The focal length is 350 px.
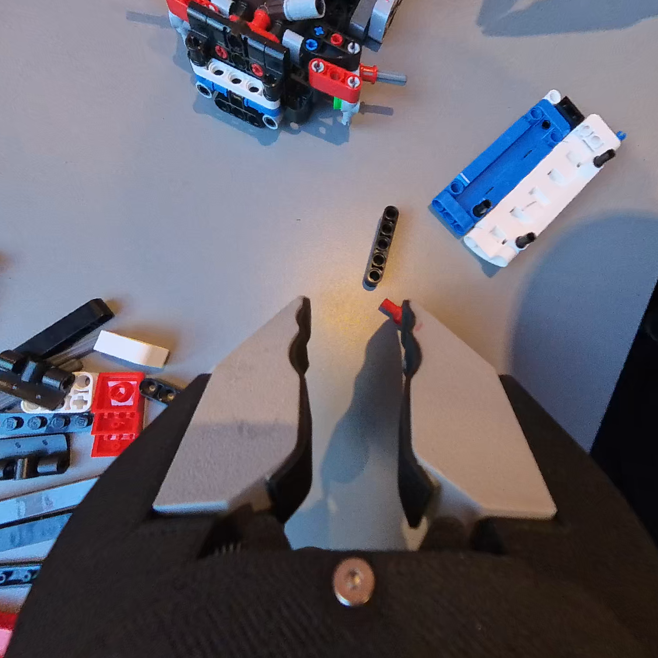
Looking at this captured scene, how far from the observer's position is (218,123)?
0.174 metres

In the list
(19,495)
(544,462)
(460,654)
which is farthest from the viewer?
(19,495)

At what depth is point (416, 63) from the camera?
18.8cm

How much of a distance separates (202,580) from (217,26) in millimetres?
180

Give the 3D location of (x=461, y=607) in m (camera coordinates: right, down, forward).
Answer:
(0.018, 0.037, 0.045)

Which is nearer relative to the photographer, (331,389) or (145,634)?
(145,634)

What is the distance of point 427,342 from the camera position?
103 millimetres

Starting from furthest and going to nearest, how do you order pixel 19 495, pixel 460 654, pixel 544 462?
pixel 19 495 > pixel 544 462 > pixel 460 654

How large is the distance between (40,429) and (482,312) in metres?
0.196

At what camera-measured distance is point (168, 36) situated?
0.178 m

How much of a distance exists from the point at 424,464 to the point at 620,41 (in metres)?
0.290

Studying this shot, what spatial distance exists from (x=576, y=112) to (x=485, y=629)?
0.235m

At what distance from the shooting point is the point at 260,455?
0.239ft

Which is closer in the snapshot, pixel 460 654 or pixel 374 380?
pixel 460 654

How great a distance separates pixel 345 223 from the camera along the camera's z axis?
17.3cm

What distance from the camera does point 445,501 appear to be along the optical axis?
64 millimetres

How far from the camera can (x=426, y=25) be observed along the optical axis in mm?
192

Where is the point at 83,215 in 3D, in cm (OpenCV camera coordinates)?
(-10.4, -4.9, 16.3)

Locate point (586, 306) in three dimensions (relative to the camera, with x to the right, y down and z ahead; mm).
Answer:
(139, -12, 177)

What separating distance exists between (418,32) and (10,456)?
0.899 feet

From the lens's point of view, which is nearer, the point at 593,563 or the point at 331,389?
the point at 593,563

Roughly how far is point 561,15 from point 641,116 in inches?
3.01

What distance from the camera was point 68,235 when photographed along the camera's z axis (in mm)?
161
